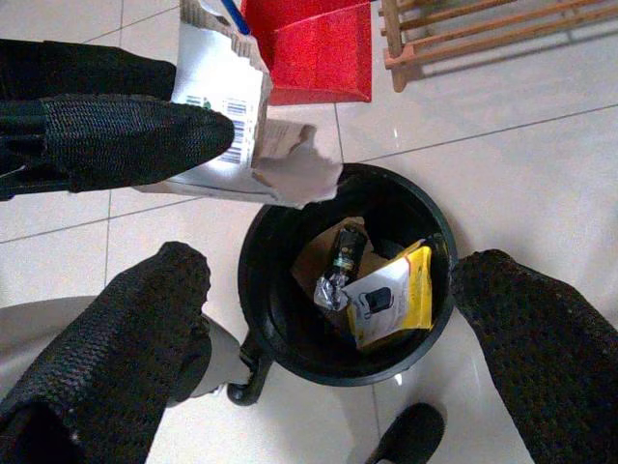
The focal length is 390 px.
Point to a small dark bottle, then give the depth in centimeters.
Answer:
[346,253], 62.0 centimeters

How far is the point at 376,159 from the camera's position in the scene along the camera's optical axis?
0.711m

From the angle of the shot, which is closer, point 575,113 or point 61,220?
point 575,113

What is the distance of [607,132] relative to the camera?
604mm

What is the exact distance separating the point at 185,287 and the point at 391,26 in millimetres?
655

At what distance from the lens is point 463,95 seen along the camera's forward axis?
2.241ft

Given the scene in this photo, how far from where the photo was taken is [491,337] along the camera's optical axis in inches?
3.42

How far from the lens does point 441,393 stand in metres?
0.602

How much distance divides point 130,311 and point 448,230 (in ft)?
1.515

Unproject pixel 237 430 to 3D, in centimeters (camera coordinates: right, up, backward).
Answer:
(-12.2, -34.8, -67.9)

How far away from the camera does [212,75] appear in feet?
0.563

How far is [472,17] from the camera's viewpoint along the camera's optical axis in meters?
0.681

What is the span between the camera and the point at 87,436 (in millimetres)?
57

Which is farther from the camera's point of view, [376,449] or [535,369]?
[376,449]

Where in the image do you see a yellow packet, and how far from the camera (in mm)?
(391, 301), 556 mm

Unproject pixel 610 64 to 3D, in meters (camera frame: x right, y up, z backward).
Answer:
(0.484, 0.266, -0.618)

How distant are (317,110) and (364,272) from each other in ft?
1.119

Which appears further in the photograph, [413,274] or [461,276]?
[413,274]

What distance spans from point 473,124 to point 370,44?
25.9cm
